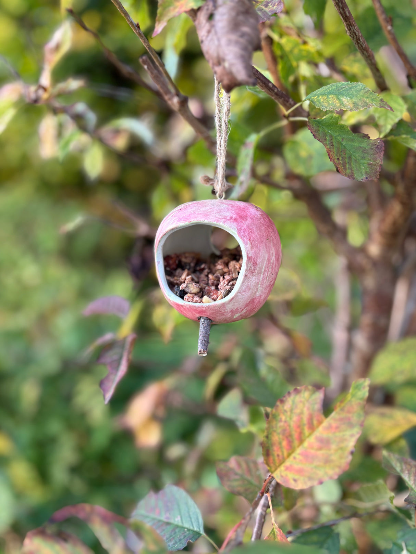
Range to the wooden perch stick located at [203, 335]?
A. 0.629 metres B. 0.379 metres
B. 0.379 metres
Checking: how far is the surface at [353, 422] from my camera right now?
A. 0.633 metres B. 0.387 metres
B. 0.387 metres
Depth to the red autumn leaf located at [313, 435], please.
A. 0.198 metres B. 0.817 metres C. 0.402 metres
C. 0.402 metres
